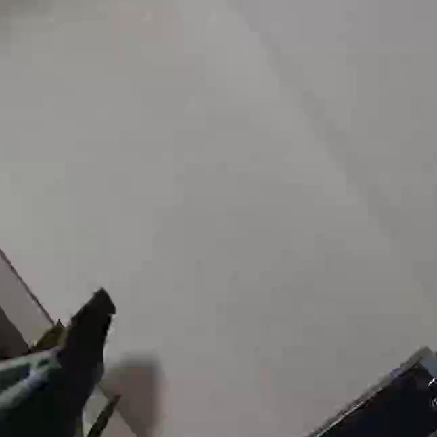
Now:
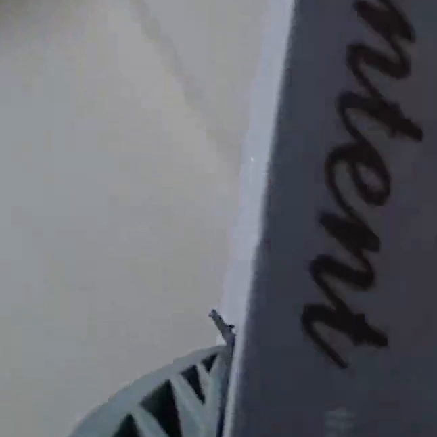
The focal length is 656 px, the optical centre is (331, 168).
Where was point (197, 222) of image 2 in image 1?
[263, 144]
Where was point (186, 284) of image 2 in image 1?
[256, 202]
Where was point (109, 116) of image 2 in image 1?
[176, 50]
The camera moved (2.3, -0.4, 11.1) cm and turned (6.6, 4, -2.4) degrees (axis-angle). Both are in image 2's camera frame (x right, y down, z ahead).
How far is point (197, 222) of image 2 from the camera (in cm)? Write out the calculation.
In image 1: (263, 144)
Lens distortion: small
Without the rotation = (263, 144) rotated by (-6.6, -4, 2.4) degrees = (216, 216)
Parallax in x = 216 - 197 = 19 px
Pixels from centre = 216 - 331 = -115 px
Depth = (focal length * move right - pixels from centre * move ahead) / parallax = (656 * 2.3 - (-115) * 11.1) / 19 = (1508.8 - (-1276.5)) / 19 = 2785.3 / 19 = 146.6 cm
